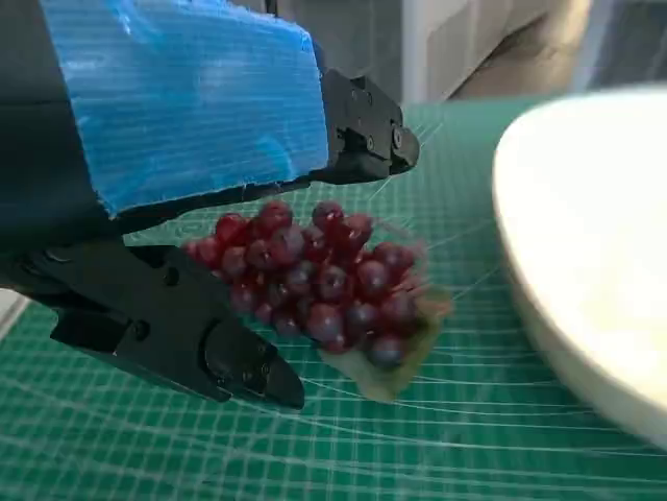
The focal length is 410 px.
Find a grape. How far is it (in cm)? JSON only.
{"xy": [325, 323], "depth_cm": 18.6}
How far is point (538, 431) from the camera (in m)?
0.168
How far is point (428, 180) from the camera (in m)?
0.312
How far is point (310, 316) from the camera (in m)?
0.192
